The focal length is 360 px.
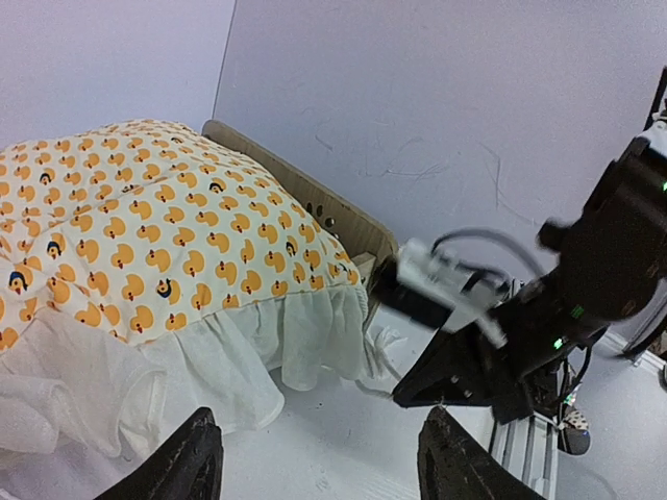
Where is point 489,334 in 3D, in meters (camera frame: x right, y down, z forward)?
(0.111, 0.061, 0.218)

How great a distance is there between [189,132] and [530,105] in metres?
0.506

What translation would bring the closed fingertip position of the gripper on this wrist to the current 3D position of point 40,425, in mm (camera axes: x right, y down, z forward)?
(-124, 27, 14)

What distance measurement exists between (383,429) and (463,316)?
17.3 centimetres

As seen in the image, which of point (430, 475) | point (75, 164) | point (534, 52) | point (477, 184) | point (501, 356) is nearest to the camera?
point (430, 475)

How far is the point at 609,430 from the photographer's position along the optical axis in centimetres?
34.3

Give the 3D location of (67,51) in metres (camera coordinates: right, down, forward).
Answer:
(-0.405, -0.303, 0.400)

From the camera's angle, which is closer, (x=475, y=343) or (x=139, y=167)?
(x=475, y=343)

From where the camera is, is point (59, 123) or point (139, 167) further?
point (59, 123)

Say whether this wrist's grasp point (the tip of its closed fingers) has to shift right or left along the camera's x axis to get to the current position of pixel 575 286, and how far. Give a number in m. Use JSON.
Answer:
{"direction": "right", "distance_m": 0.127}

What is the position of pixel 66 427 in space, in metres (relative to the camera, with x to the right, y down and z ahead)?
(-0.117, 0.083, 0.117)

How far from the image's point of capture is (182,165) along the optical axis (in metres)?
0.272

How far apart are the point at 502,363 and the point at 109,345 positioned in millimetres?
235

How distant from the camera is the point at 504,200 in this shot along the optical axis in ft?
1.821

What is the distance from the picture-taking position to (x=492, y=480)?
5.6 centimetres

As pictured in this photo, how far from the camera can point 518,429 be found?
13.17 inches

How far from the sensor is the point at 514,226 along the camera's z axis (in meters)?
0.560

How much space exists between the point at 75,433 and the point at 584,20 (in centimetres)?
72.8

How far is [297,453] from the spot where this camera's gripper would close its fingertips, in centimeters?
23.0

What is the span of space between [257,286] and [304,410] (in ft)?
0.503

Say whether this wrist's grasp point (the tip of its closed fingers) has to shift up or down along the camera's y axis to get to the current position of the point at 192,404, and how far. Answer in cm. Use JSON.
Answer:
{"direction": "down", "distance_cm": 5.0}

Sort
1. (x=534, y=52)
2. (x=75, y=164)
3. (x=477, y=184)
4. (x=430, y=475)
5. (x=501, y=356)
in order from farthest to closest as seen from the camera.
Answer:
(x=477, y=184)
(x=534, y=52)
(x=75, y=164)
(x=501, y=356)
(x=430, y=475)

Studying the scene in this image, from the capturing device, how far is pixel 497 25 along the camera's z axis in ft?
1.485

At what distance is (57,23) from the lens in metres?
0.357

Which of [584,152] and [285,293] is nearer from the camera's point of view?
[285,293]

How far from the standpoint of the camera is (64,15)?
359 millimetres

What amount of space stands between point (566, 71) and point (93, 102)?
788mm
